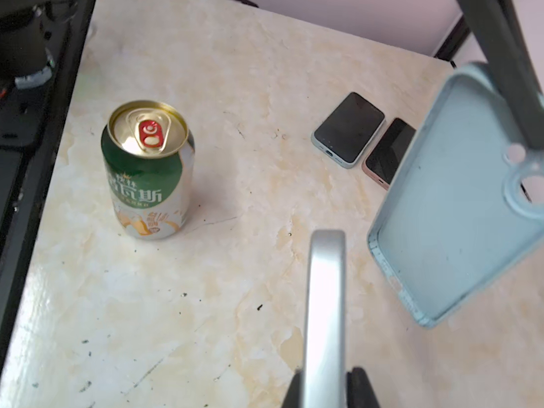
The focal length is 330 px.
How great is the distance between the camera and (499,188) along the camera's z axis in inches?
5.51

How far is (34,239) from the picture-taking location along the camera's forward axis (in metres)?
0.334

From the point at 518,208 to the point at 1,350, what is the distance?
355 millimetres

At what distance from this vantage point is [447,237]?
17.7cm

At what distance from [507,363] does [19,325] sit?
0.487 m

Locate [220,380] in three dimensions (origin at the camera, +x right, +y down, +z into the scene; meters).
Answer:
(-0.041, 0.140, 0.296)

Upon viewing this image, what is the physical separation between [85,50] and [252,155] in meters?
0.235

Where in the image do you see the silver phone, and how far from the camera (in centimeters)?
(323,326), 6.5 centimeters

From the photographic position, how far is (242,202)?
0.394 metres

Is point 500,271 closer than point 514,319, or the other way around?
point 500,271

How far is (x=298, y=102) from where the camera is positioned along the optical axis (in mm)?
511

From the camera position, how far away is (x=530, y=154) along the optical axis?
0.123m

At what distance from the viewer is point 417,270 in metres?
0.205

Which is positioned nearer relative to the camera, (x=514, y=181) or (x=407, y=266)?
(x=514, y=181)

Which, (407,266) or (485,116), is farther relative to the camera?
(407,266)

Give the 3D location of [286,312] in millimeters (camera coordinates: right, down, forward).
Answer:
(17, 102, 338)

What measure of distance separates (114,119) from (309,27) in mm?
484

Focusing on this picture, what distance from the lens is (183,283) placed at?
33.3 cm
